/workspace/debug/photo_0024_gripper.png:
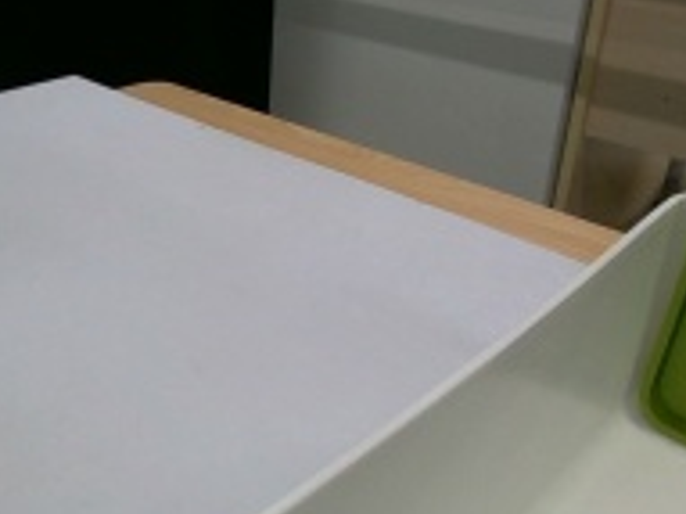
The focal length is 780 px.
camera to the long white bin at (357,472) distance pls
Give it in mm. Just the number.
164

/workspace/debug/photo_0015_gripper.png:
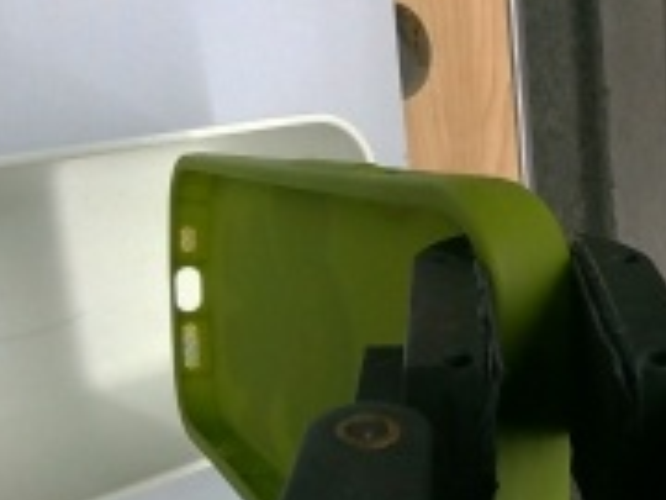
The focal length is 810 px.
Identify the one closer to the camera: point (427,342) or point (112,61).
point (427,342)

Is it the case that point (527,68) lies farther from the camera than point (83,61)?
yes

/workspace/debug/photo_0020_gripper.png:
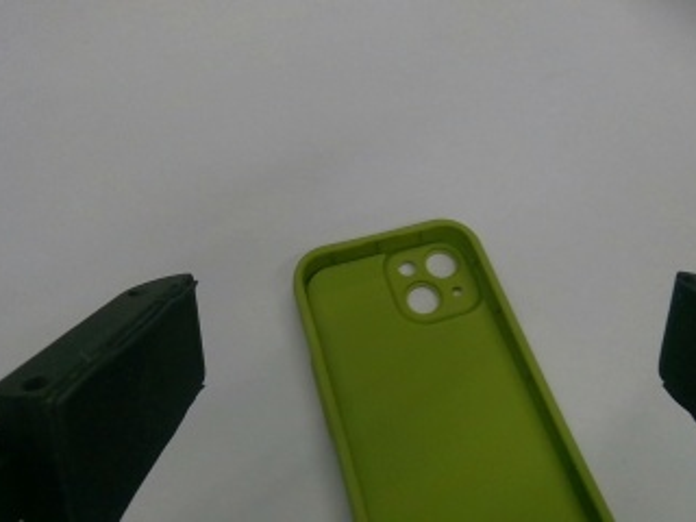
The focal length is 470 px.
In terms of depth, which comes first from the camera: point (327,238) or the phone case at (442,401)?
phone case at (442,401)

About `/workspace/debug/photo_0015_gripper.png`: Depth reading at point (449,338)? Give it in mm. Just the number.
79

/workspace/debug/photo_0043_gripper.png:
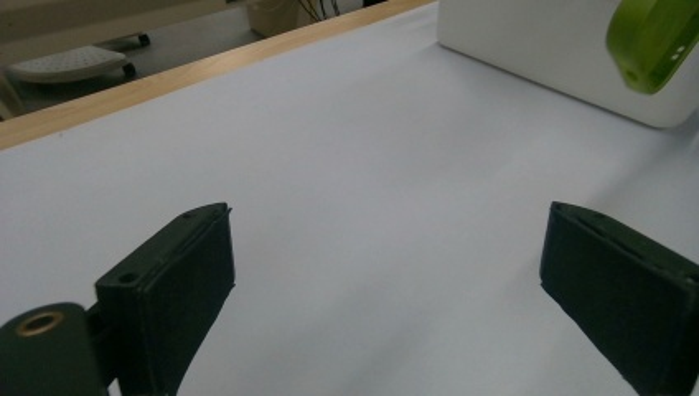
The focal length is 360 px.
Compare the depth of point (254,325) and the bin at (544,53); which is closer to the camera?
point (254,325)

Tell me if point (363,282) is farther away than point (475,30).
no

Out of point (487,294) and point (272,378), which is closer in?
point (272,378)

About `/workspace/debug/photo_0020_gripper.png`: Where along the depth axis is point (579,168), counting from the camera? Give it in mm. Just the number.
224

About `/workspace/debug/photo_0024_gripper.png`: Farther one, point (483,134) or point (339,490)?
point (483,134)

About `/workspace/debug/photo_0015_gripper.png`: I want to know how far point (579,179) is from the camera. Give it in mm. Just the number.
1407

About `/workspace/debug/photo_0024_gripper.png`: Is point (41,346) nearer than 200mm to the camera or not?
no

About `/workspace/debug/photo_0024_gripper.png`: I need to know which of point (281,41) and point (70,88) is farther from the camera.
point (281,41)

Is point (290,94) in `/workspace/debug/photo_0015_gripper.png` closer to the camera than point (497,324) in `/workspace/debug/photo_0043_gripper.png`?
no

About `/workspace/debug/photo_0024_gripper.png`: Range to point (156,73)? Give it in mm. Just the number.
1365

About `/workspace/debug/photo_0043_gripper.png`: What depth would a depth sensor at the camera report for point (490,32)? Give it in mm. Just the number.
376

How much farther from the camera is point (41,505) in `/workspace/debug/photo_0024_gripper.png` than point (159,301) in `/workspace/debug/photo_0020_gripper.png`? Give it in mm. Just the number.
181

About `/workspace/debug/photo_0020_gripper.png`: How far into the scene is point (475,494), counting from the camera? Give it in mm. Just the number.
152

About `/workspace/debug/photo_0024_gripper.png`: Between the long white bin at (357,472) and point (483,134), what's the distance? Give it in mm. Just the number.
1572

